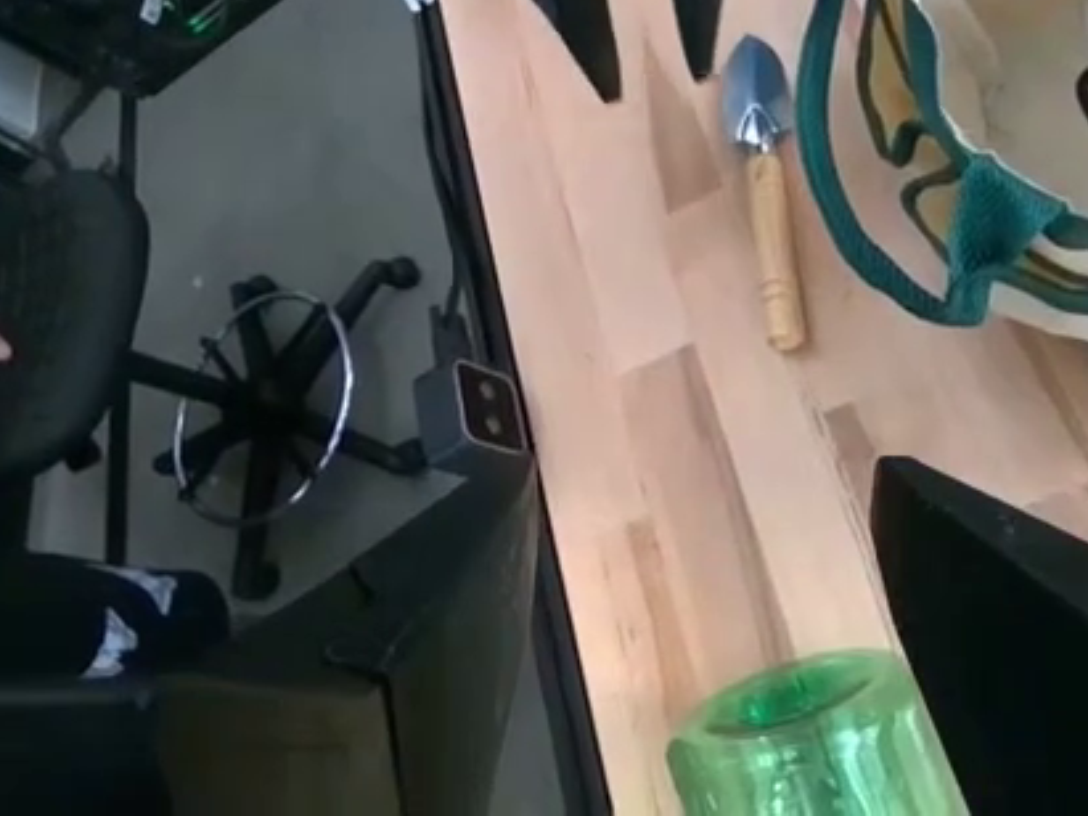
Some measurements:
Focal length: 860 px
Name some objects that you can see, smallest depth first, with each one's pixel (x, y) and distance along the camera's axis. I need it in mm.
1. green glass bottle: [835, 732], 268 mm
2. black office chair: [260, 398], 1600 mm

